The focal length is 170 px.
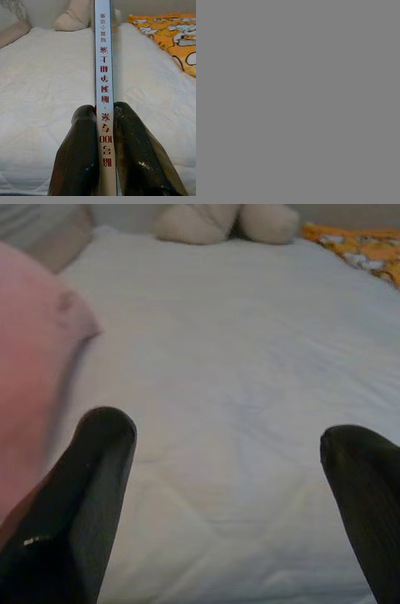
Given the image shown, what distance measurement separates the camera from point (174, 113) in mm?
388

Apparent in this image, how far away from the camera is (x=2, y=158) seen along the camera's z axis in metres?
0.332

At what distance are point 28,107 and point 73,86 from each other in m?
0.143

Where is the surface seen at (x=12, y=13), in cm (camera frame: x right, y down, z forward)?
(-57.1, -56.0, 110.7)

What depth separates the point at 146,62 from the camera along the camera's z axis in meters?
0.621

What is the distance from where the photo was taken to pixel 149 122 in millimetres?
369

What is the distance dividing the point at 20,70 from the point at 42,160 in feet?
1.385

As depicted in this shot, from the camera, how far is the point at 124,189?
0.071m

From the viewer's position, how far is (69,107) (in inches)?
16.70

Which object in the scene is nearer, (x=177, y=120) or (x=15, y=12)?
(x=177, y=120)

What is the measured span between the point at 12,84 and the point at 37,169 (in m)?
0.322

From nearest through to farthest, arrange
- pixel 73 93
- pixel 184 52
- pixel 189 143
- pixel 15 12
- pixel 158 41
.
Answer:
pixel 189 143 → pixel 73 93 → pixel 184 52 → pixel 158 41 → pixel 15 12

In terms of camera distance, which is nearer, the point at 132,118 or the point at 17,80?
the point at 132,118

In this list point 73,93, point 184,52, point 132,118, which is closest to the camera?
point 132,118

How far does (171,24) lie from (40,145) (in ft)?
3.458

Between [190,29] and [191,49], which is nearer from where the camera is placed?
[191,49]

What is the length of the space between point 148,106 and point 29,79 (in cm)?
38.3

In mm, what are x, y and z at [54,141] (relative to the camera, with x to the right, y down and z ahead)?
(-88, 89, 346)

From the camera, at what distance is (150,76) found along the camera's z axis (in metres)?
0.534

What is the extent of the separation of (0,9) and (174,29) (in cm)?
101.8

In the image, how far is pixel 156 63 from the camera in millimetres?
607

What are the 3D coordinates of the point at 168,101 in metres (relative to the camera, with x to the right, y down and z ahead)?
(0.169, 0.009, 0.422)

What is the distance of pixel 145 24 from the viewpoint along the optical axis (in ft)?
3.595
